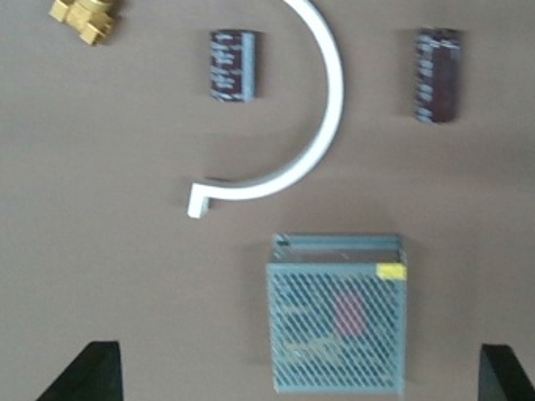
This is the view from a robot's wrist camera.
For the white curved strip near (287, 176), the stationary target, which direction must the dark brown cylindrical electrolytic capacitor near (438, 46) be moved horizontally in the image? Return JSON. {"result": "left"}
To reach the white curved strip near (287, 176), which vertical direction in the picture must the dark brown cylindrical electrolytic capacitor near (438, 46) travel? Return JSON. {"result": "down"}
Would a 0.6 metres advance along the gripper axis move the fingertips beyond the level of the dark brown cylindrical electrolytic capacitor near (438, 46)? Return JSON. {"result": true}
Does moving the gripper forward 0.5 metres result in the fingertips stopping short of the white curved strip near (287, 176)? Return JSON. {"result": false}
